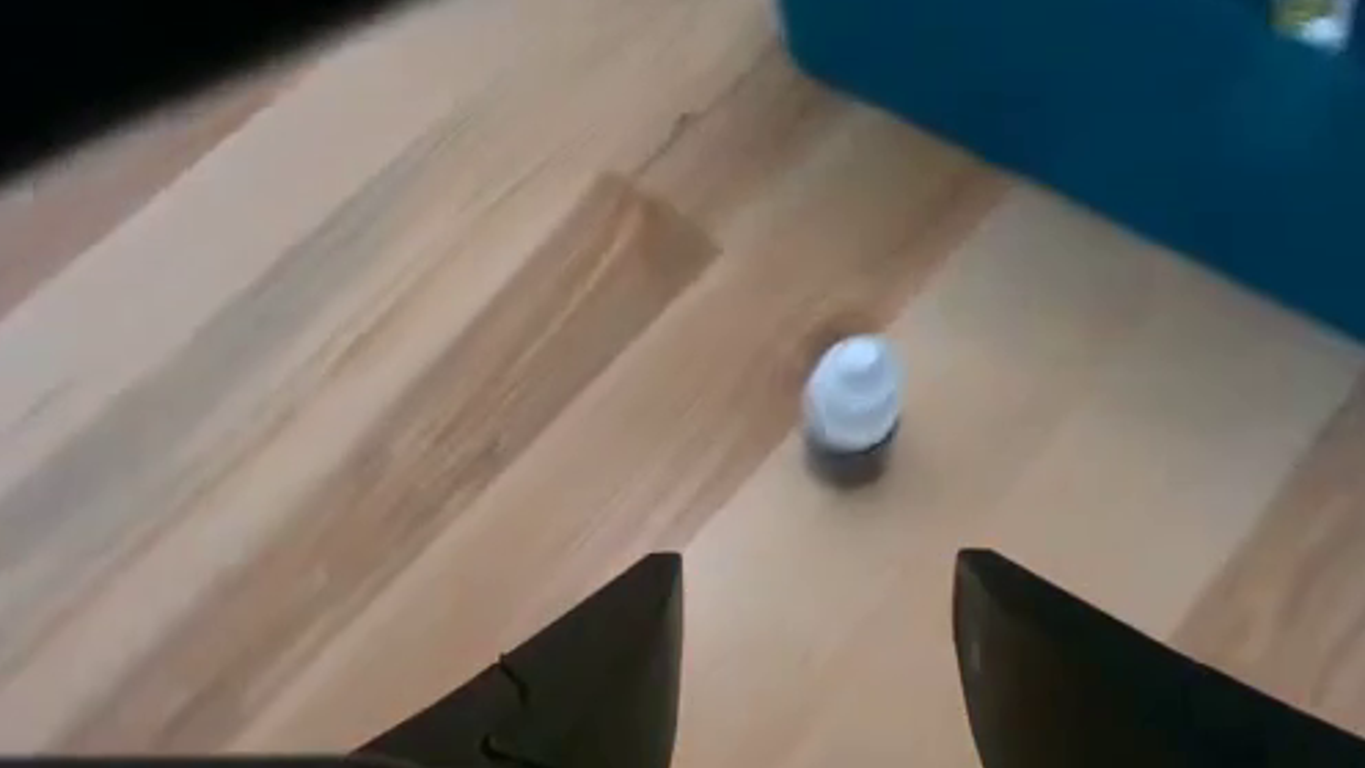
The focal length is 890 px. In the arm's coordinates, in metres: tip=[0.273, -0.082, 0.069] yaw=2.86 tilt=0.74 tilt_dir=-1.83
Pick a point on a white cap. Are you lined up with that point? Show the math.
White cap: pixel (851, 389)
Where the gripper would land if lowered vertically: (802, 683)
Error right in the picture ≈ 0.009 m
Error up in the picture ≈ 0.045 m
Picture right, in the arm's axes = (cos(yaw), sin(yaw)) = (cos(2.86), sin(2.86)) = (-0.961, 0.278)
Picture up, in the arm's axes = (-sin(yaw), cos(yaw)) = (-0.278, -0.961)
Move = error right · picture right + error up · picture up = 0.009 · (-0.961, 0.278) + 0.045 · (-0.278, -0.961) = (-0.021, -0.041) m
Target = tip + move = (0.273, -0.082) + (-0.021, -0.041) = (0.252, -0.123) m
Distance to move = √((-0.021)² + (-0.041)²) = 0.046 m
Lined up (within 0.02 m)? 0.046 ≥ 0.02, so no
